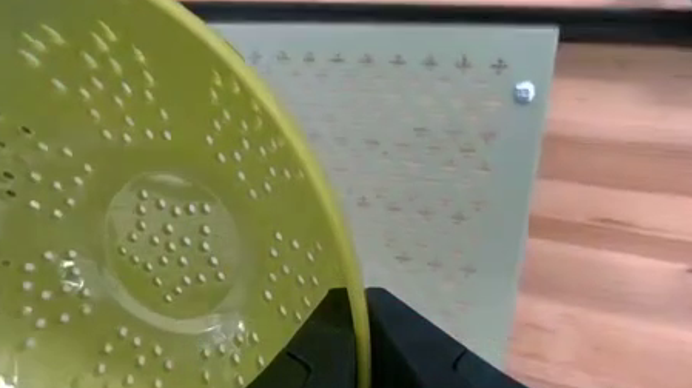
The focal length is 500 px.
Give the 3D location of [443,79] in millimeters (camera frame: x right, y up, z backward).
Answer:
(46, 55, -247)

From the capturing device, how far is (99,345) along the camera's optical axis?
150mm

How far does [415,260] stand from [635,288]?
20.1 centimetres

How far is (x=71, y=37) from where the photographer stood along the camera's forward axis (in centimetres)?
11.3

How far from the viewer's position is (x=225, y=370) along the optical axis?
14.3 cm

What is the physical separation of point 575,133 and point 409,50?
178 millimetres

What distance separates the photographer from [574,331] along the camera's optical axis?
36.8cm

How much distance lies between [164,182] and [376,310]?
0.082 meters

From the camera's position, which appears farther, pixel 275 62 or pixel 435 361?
pixel 275 62

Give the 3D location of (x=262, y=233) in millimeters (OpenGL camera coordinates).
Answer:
(-23, -11, -135)

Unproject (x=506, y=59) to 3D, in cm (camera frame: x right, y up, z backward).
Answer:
(7.3, 6.2, -23.6)

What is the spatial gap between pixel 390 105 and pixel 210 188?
0.452 ft

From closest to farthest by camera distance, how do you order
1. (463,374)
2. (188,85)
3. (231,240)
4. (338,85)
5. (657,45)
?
(463,374), (188,85), (231,240), (338,85), (657,45)

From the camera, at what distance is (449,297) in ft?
0.802

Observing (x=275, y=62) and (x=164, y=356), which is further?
(x=275, y=62)

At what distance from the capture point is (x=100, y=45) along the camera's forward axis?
113 mm

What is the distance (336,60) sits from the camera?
0.265 m

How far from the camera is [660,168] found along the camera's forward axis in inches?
13.79

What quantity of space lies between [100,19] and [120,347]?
9.8 cm

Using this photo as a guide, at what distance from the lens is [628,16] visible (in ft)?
1.148

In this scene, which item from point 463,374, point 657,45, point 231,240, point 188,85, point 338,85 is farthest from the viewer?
point 657,45

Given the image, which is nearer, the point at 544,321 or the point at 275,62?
the point at 275,62
